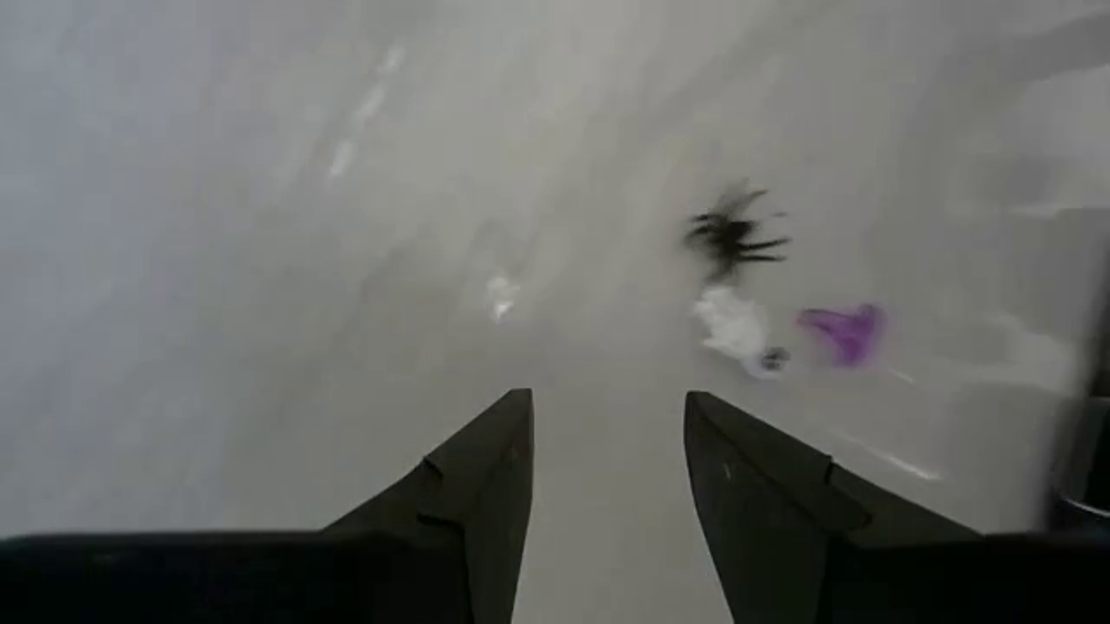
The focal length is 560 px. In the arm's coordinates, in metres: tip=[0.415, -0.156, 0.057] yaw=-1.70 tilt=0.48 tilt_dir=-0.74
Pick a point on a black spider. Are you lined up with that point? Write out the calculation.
Black spider: pixel (722, 231)
Going straight down, the gripper lands at: (539, 390)
Error right in the image ≈ 0.060 m
Error up in the image ≈ 0.050 m
Image right, in the arm's axes = (cos(yaw), sin(yaw)) = (cos(-1.70), sin(-1.70)) = (-0.129, -0.992)
Image up, in the arm's axes = (-sin(yaw), cos(yaw)) = (0.992, -0.129)
Move = error right × image right + error up × image up = 0.060 × (-0.129, -0.992) + 0.050 × (0.992, -0.129) = (0.042, -0.066) m
New position = tip + move = (0.415, -0.156) + (0.042, -0.066) = (0.457, -0.222) m
Length of the move = √(0.042² + (-0.066)²) = 0.078 m
Lined up (within 0.02 m)? 0.078 ≥ 0.02, so no
